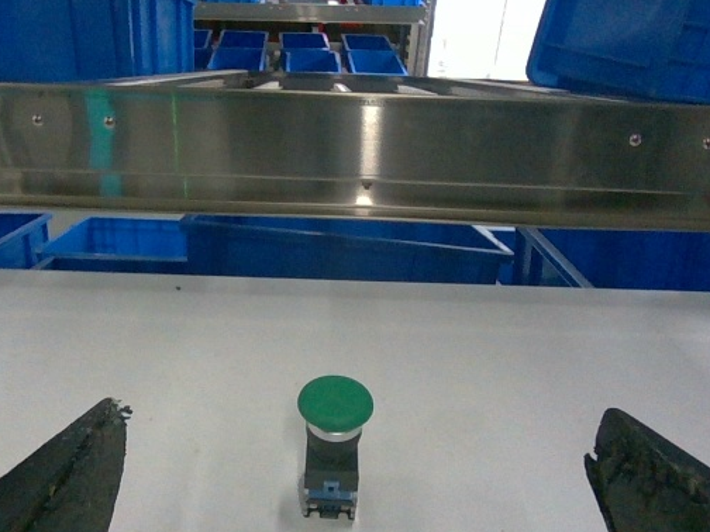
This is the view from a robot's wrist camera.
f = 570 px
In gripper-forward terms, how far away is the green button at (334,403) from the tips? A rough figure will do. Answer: 6 in
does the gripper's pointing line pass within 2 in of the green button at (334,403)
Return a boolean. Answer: false
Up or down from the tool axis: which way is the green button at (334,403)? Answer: down
